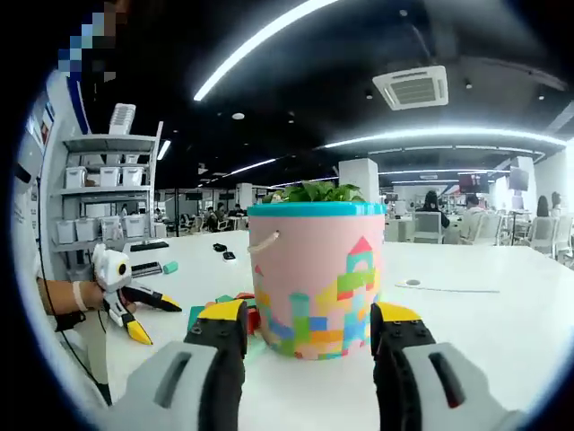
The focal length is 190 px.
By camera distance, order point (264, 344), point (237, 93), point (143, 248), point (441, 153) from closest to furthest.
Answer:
point (264, 344)
point (143, 248)
point (237, 93)
point (441, 153)

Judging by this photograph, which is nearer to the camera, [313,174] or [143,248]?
[143,248]

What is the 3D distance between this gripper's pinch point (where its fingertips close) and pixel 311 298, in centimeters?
6.4

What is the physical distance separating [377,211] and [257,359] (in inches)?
9.39

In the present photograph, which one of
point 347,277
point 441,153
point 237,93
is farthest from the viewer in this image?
point 441,153

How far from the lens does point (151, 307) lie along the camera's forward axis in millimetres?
268

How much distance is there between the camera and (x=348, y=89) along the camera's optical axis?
7.297 ft

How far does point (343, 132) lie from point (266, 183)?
285.3 cm

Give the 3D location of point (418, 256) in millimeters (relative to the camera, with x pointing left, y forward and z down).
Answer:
(-451, 622, 143)

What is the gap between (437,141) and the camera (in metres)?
3.572

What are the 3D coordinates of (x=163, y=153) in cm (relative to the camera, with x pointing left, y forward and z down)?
(353.1, 363.5, -169.4)

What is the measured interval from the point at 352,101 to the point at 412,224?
7.183 feet

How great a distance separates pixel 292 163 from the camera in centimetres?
558.1

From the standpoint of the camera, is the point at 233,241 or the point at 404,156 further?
the point at 404,156

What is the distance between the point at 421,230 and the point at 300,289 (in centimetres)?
274.1

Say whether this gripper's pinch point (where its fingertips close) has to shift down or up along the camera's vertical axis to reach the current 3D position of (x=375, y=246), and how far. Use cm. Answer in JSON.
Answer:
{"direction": "up", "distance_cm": 2.4}

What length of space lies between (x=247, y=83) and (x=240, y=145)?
2.216 metres

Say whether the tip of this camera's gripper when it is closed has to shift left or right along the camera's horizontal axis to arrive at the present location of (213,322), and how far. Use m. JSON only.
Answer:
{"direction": "left", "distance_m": 0.056}

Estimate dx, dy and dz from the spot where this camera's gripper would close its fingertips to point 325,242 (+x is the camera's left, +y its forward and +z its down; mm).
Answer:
(-11, 53, -33)

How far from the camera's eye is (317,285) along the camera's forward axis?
0.184 m

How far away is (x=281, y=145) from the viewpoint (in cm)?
437.8

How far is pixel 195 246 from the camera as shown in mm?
946

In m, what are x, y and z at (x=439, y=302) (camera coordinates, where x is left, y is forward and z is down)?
(-0.281, 0.281, 0.169)

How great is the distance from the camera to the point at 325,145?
4.481 m

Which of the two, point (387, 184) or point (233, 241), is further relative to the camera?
point (387, 184)

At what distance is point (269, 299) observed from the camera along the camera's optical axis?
0.679 ft

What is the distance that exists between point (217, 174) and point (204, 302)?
584.0 centimetres
